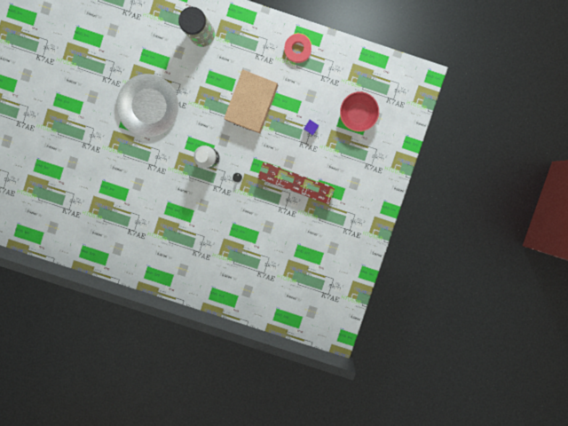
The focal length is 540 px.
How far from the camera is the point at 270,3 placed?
7.340 feet

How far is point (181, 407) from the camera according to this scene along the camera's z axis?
235.3 centimetres

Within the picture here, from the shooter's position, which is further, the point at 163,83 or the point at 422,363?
the point at 422,363

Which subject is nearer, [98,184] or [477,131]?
[98,184]

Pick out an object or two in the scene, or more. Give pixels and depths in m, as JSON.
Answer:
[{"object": "box", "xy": [251, 101], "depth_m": 1.374}, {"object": "plate", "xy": [147, 105], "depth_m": 1.427}, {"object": "bowl", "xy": [359, 111], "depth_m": 1.396}]

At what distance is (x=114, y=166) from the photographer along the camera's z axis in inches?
56.91

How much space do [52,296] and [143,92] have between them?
4.261ft

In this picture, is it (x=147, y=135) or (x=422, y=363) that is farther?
(x=422, y=363)

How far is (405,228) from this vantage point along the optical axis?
2255 mm

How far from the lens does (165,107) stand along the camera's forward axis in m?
1.425

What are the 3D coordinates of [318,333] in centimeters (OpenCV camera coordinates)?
(9.1, 31.9, 143.9)

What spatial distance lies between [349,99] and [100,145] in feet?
2.152

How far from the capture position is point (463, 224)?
2.240 meters

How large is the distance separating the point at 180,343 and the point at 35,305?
0.631 meters

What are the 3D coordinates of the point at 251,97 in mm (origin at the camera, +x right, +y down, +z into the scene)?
(-81, -291, 1373)

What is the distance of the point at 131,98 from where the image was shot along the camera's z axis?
1.428 meters

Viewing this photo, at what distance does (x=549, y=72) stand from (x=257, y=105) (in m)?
1.451

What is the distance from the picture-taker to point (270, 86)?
1369 mm
